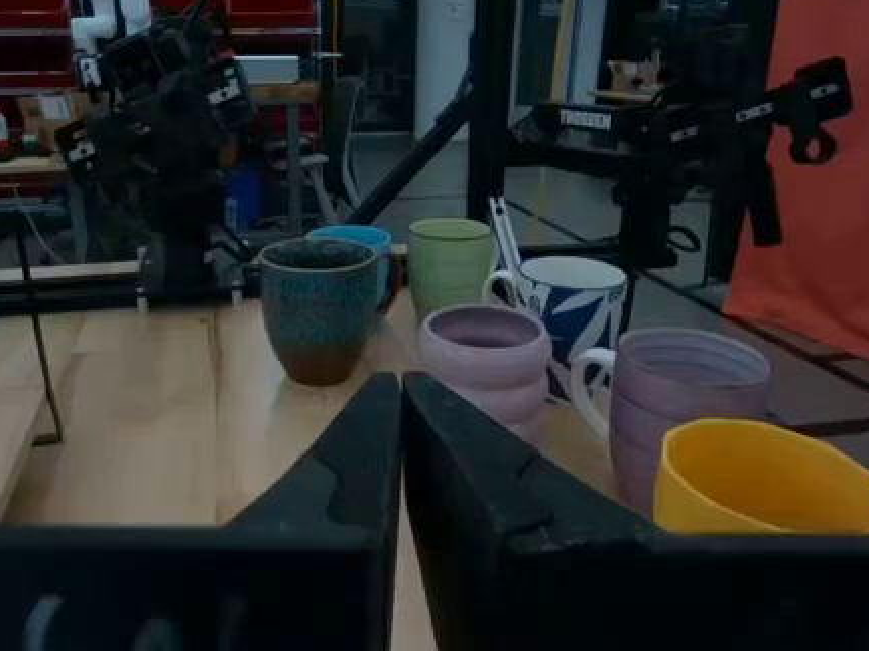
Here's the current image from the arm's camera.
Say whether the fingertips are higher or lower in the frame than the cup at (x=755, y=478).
Higher.
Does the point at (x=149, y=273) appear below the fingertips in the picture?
No.
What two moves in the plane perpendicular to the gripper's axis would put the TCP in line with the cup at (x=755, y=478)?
Right by 19.6 cm / down by 14.5 cm.
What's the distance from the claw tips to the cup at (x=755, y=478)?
30.4 cm.
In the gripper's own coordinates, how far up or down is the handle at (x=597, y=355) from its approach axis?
Down by 13.4 cm.
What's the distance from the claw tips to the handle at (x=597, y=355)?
36.6 cm.
